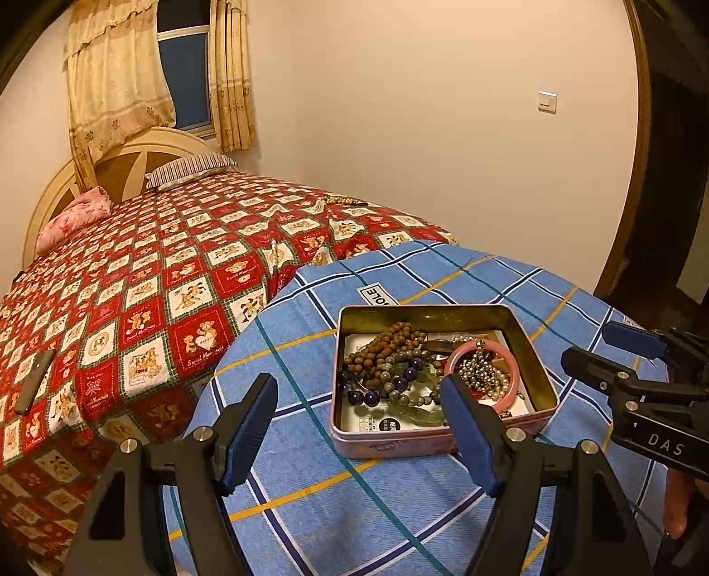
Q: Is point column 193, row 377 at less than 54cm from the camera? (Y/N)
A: Y
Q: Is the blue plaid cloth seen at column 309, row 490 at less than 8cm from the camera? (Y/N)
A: N
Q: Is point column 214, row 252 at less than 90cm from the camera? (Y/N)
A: Y
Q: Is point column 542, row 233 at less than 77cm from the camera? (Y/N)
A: N
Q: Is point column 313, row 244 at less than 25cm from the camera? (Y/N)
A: N
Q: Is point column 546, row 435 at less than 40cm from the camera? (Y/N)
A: Y
